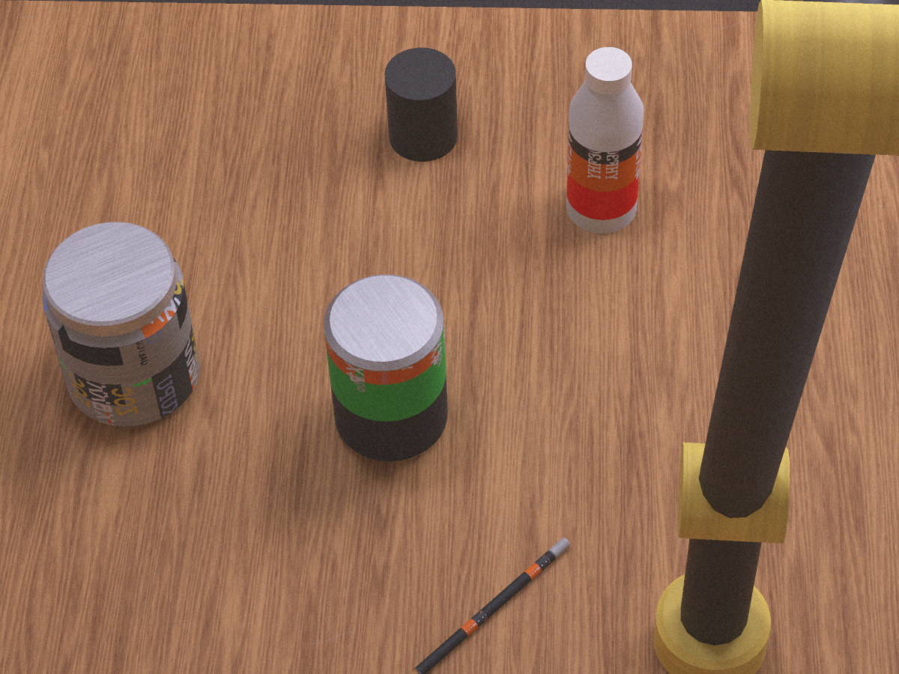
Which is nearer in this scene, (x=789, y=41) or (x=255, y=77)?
(x=789, y=41)

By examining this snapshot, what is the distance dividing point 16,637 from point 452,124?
0.48 m

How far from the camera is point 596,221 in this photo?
1497mm

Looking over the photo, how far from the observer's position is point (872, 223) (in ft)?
4.94

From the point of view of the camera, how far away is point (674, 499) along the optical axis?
137.8 cm

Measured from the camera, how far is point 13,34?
5.360ft

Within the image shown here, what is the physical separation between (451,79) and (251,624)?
16.39 inches

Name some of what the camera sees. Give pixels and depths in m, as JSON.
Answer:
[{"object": "bottle", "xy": [604, 144], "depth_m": 1.432}, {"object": "cylinder", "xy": [421, 104], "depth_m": 1.501}]

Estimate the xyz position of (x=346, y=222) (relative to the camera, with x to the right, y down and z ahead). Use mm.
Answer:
(-72, -81, 1519)

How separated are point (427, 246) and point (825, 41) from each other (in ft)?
2.60

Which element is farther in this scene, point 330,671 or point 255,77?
point 255,77

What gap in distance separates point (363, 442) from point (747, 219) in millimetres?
328

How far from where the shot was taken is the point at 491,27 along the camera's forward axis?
5.336 feet

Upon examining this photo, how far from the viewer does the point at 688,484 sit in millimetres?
1154

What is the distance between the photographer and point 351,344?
132.0 cm

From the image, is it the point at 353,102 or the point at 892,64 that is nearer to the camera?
the point at 892,64

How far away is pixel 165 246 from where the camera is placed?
1365 millimetres

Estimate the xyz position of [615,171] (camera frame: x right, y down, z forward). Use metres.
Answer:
(0.111, -0.111, 1.455)
